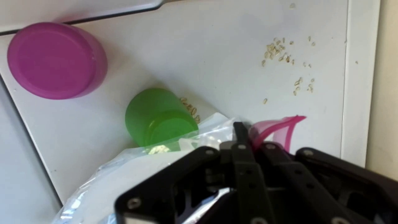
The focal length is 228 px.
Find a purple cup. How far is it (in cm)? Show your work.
Pixel: (55, 60)
Opposite edges: (57, 22), (57, 99)
Apparent span = 99 - 22 = 77 px
Real span ≈ 5.7 cm
Depth = focal length × real span / apparent span = 228 × 5.7 / 77 = 16.9 cm
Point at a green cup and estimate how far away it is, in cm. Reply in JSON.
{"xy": [152, 113], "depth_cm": 21.2}
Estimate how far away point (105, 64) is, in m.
0.249
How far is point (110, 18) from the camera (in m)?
0.251
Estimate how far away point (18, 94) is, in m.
0.235
